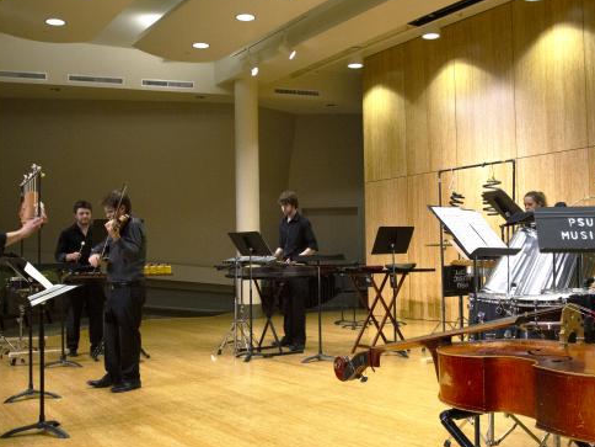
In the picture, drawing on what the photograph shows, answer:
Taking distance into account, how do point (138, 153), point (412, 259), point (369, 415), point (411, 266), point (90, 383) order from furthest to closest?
point (138, 153) > point (412, 259) > point (411, 266) > point (90, 383) > point (369, 415)

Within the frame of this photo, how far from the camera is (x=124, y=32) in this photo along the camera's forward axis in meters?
9.96

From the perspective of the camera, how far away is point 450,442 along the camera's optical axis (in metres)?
3.37

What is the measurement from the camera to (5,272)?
32.1ft

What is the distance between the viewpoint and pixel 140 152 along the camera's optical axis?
11.7 m

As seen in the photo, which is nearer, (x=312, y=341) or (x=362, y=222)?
(x=312, y=341)

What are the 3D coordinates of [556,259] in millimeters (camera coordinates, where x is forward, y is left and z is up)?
(3306, -1266, -174)

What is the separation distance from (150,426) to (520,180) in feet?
18.5

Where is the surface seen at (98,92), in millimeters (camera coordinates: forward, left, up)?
(10821, 3044, 1998)

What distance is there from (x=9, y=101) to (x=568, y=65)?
8284mm

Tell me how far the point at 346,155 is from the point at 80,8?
6910mm

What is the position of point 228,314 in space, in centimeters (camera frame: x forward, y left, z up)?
(1184, 119, -156)

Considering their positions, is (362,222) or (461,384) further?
(362,222)

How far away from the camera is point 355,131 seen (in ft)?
44.4

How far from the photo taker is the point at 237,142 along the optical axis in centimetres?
1071

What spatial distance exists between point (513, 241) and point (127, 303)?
9.06ft

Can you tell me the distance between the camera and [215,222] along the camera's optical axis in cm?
1239

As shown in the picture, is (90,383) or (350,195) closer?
(90,383)

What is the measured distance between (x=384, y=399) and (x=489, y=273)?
4.30ft

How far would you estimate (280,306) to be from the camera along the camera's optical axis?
24.6 feet

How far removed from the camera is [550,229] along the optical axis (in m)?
2.53

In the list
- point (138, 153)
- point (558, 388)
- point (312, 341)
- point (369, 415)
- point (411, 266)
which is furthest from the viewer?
point (138, 153)

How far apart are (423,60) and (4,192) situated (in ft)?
22.3
